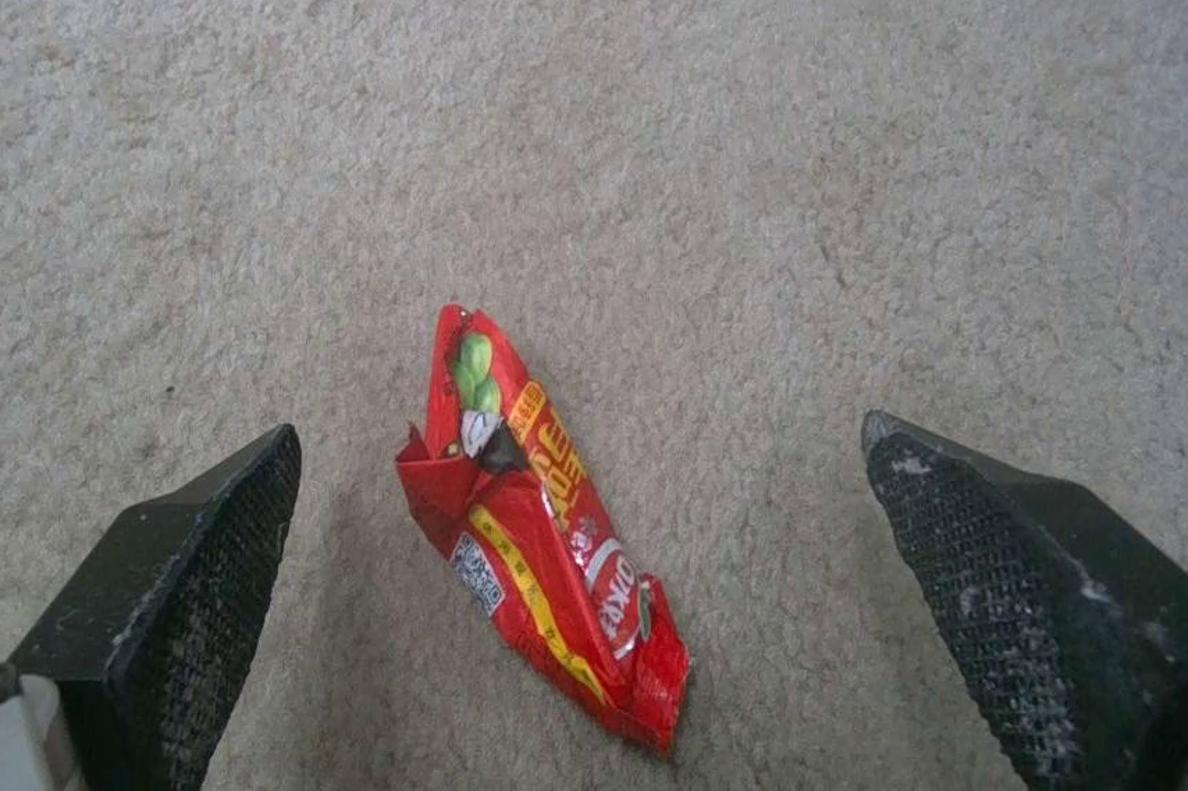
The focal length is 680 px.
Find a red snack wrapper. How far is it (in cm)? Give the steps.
Pixel: (541, 538)
Endpoints: (466, 585), (601, 502)
Apparent size = sqrt((601 - 466)**2 + (585 - 502)**2) = 158 px
Physical size ~ 3.0 cm
Distance from the camera = focal length * physical size / apparent size = 680 * 3.0 / 158 = 12.9 cm
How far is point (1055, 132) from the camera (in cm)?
19.8
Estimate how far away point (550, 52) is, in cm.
19.7
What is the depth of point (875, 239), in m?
0.181
